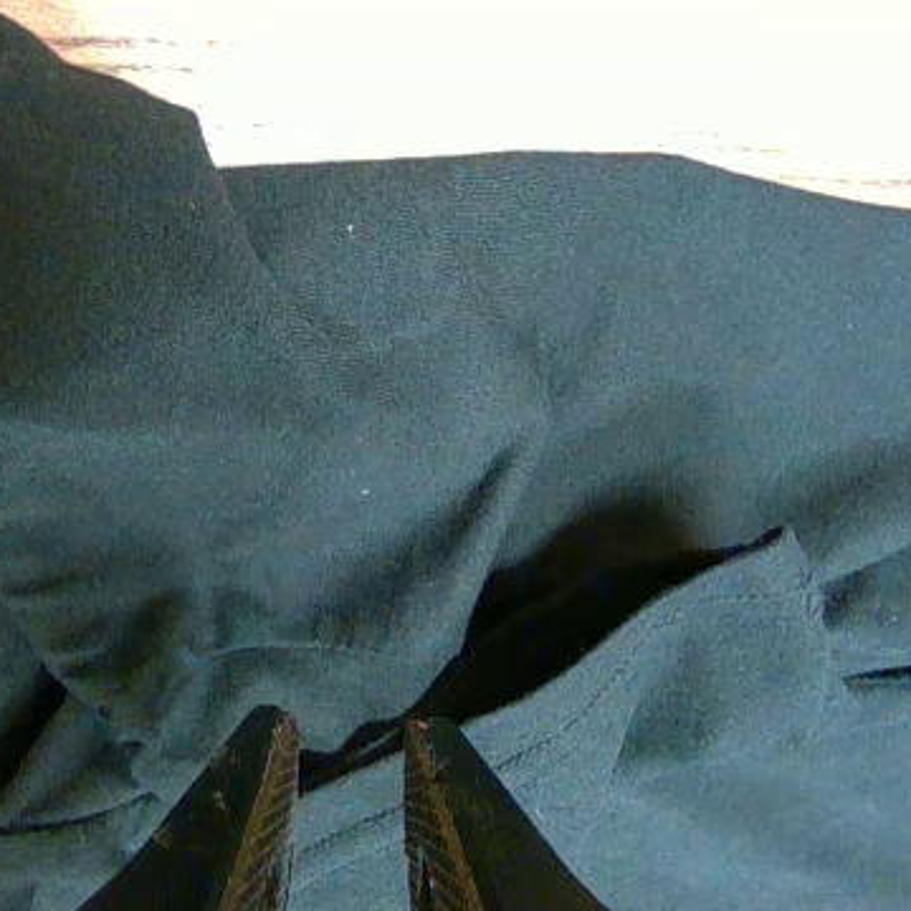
how far left or right do the fingers have to go to be in line with the black garment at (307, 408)
(Unit: centimeters) A rough figure will do.
left: 1 centimeter

Checking: how far is the black garment from my camera right now in centimeters? A rough figure will do.
16 centimeters

In the wrist image, what vertical offset does the black garment have from the end effector's pointing axis in centimeters? A rough figure will do.
up: 1 centimeter

